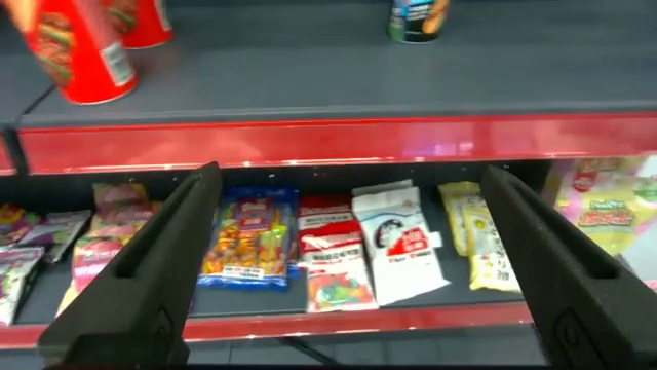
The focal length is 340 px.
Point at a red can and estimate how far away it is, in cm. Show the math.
Position in the image: (74, 41)
Edges: (41, 62), (109, 21)
Apparent size = √((109 - 41)² + (62 - 21)²) = 79 px
True size ≈ 6.6 cm
Depth = focal length × true size / apparent size = 340 × 6.6 / 79 = 28.4 cm
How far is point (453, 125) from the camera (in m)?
0.293
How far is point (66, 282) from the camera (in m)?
0.645
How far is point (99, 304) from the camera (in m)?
0.071
